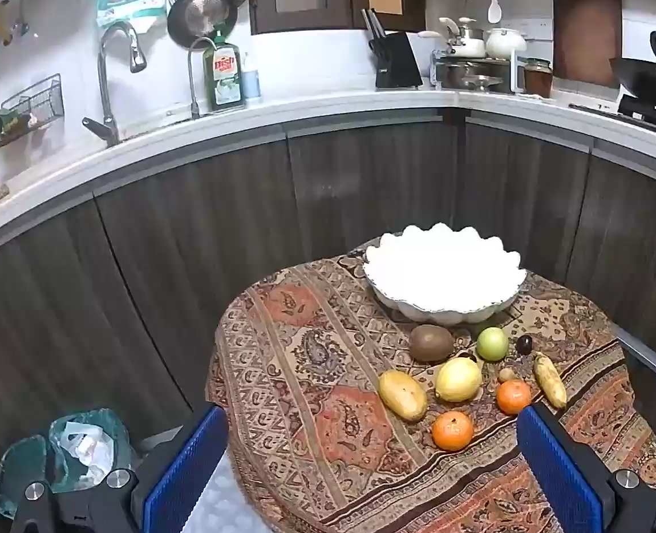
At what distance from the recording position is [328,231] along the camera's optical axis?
2.667 ft

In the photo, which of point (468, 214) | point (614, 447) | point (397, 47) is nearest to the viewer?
point (614, 447)

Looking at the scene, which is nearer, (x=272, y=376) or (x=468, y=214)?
(x=272, y=376)

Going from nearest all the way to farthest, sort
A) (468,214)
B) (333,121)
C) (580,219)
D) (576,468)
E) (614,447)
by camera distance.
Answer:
1. (576,468)
2. (614,447)
3. (580,219)
4. (333,121)
5. (468,214)

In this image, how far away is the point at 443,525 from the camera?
26.4cm

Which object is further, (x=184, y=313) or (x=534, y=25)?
(x=534, y=25)

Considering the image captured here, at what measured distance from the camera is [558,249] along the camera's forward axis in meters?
0.629

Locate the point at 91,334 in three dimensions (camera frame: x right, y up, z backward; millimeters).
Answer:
(-542, -134, -655)

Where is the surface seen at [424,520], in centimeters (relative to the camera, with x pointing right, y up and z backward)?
(8.9, -25.0, -27.3)

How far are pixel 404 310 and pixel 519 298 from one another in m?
0.233

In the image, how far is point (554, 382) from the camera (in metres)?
0.371

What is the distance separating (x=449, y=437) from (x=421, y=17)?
1.629 metres

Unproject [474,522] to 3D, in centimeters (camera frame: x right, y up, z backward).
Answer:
(14.1, -25.6, -26.1)

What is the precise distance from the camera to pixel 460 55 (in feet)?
3.664

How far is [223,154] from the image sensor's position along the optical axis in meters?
0.641

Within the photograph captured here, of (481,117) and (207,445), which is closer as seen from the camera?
(207,445)

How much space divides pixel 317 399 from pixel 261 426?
0.083 metres

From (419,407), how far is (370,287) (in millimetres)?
305

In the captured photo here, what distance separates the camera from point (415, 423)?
0.387m

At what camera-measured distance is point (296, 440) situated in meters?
0.380

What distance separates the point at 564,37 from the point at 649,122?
0.561 m

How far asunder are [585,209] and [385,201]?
18.22 inches

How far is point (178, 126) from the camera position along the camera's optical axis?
568 millimetres
